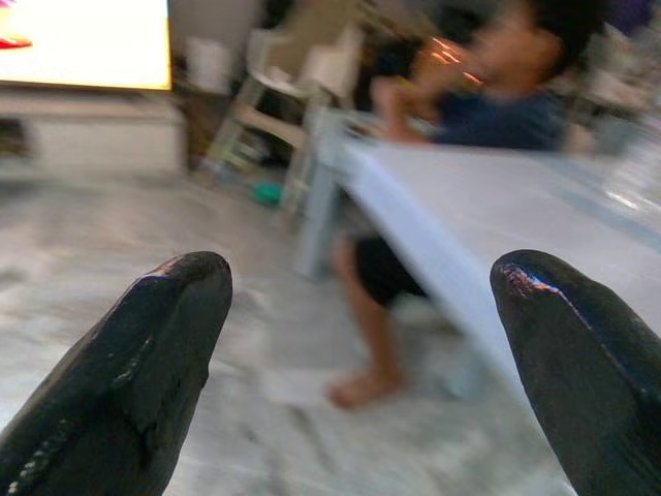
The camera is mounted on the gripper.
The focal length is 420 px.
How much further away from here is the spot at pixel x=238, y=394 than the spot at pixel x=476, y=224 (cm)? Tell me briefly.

66.4 cm behind.

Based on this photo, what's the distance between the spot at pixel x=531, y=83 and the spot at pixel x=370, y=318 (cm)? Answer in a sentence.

My estimate is 59.9 cm.

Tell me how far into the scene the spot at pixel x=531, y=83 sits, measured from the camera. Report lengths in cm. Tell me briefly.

Around 84.8 cm.

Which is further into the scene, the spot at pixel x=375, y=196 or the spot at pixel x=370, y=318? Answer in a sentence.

It's the spot at pixel x=370, y=318.

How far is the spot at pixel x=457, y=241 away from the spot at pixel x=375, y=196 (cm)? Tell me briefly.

Just about 12.3 cm.

